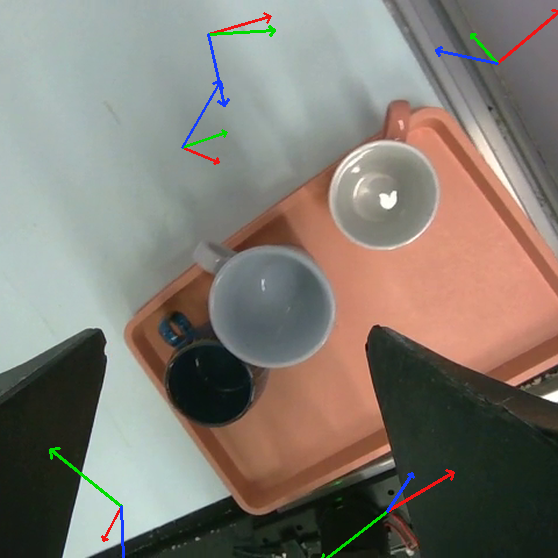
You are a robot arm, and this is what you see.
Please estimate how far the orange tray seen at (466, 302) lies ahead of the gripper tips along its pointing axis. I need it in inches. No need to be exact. 6
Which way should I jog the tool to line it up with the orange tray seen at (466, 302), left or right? right
